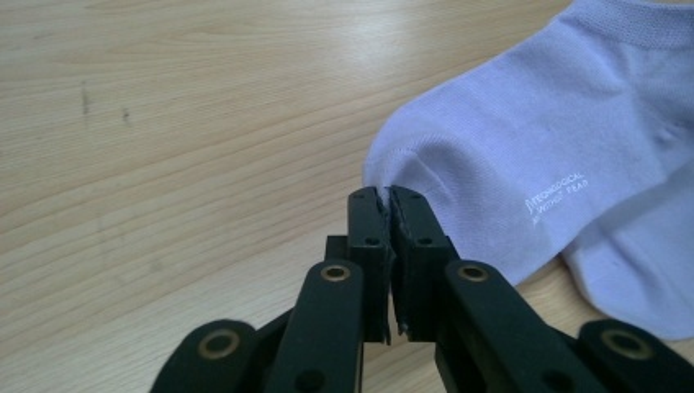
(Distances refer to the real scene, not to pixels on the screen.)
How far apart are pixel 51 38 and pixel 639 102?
339 mm

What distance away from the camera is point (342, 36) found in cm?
26.6

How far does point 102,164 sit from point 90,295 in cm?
7.3

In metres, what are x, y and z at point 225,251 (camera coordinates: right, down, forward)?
(-0.059, 0.026, 0.172)

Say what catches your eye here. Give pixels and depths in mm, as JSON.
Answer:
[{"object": "pale lilac sock", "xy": [524, 154], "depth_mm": 130}]

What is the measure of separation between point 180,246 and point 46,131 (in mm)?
111

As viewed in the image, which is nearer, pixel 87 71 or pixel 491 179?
pixel 491 179

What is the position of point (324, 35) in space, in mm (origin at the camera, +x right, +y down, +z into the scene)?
(-17, -121, 265)

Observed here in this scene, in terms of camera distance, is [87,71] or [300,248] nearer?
[300,248]

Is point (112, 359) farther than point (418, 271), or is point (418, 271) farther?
point (112, 359)

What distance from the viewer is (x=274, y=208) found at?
0.612 feet

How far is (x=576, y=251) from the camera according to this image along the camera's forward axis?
0.178 m

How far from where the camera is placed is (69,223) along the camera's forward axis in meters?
0.172

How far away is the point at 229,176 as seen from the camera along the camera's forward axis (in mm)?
194

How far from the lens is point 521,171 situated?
126mm

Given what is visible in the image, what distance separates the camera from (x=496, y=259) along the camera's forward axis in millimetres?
113

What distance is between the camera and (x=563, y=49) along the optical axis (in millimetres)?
138

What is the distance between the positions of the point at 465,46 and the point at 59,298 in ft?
0.969
